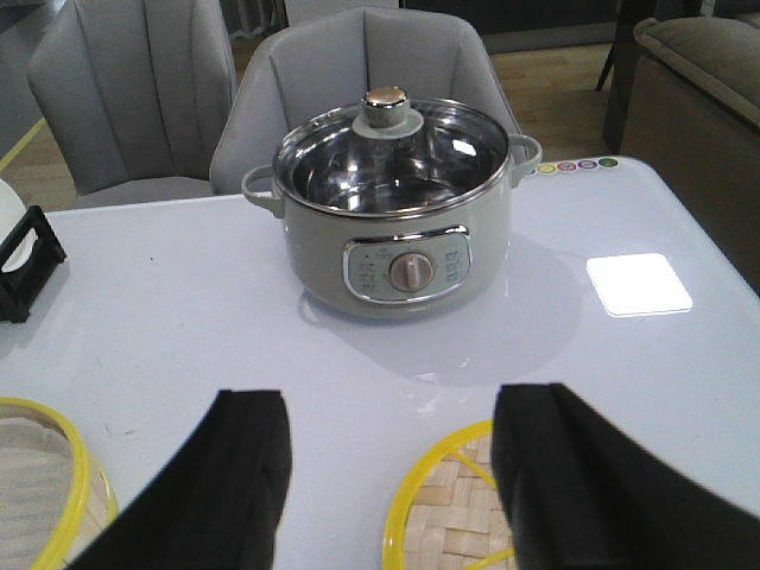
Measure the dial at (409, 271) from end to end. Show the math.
Real size ≈ 4.0 cm
Edges: (390, 271), (434, 271)
Size in the image = 434 − 390 = 44 px
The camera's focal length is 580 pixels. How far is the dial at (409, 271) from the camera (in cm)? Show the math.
Depth = focal length × real size ÷ size in the image = 580 × 4.0 ÷ 44 = 52.7 cm
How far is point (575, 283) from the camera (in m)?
0.630
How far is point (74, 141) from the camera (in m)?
1.400
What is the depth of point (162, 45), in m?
1.332
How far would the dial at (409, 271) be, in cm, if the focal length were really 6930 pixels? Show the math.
Depth = focal length × real size ÷ size in the image = 6930 × 4.0 ÷ 44 = 630.0 cm
